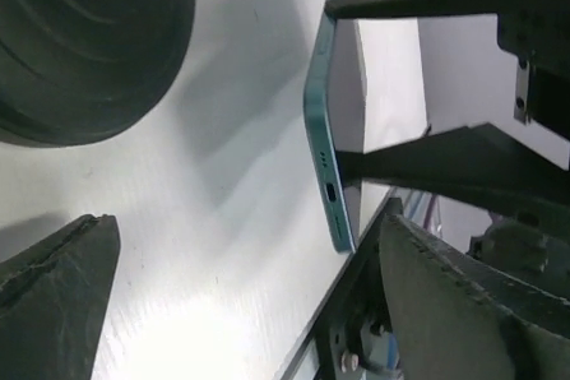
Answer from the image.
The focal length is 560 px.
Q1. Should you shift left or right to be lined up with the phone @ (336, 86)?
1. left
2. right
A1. 2

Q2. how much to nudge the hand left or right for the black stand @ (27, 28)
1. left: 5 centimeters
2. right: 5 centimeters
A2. 1

